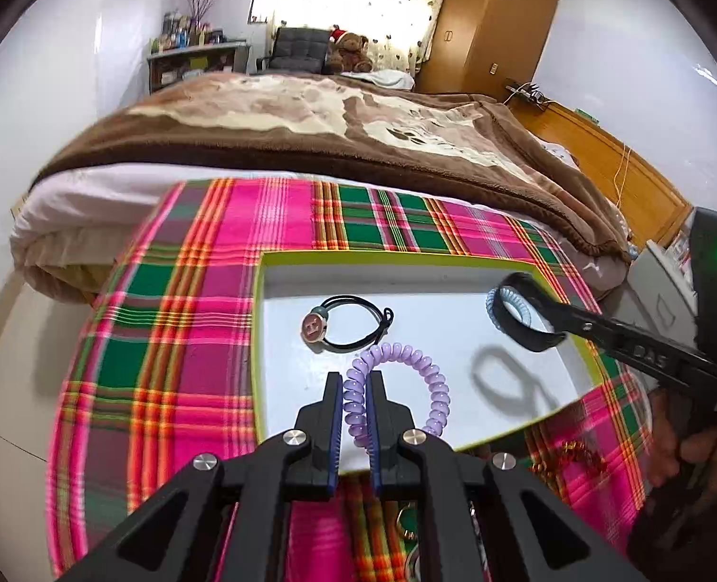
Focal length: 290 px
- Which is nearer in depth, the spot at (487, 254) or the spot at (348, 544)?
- the spot at (348, 544)
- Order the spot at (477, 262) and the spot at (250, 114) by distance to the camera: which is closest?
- the spot at (477, 262)
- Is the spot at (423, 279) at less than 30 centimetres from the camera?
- yes
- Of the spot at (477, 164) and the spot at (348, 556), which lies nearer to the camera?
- the spot at (348, 556)
